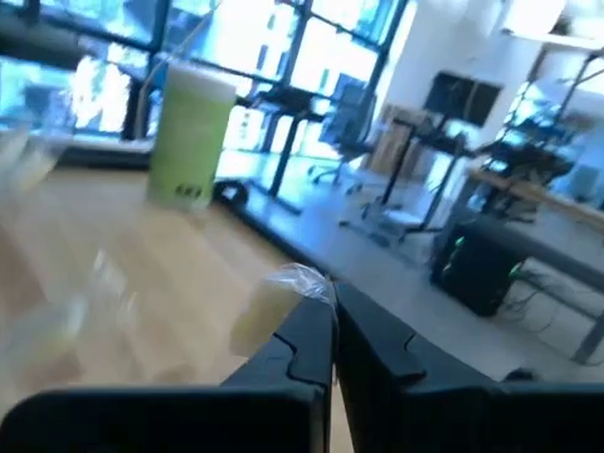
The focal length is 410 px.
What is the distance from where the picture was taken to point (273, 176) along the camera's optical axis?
3.90 metres

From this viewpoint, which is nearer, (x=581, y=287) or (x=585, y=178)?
(x=581, y=287)

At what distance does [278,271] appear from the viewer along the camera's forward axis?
21.92 inches

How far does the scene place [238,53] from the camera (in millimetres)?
3973

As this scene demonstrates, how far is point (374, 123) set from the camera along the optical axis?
192.26 inches

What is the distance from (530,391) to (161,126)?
0.65 meters

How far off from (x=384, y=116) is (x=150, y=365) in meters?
4.85

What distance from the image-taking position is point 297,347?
0.07m

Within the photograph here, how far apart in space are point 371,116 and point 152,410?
16.706 feet

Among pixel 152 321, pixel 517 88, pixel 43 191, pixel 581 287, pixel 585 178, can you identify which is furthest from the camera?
pixel 517 88

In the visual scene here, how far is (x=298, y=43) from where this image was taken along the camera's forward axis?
14.045ft

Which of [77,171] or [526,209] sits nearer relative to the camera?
[77,171]

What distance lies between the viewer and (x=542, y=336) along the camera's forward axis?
2833 mm

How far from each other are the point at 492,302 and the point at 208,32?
3296 millimetres

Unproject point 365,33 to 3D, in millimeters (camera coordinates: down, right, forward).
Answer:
(-2234, 732, 4705)

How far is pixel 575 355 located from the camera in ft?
8.80

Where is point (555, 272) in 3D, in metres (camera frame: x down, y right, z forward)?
(0.326, 1.798, 2.896)

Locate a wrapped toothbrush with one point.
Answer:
(279, 301)
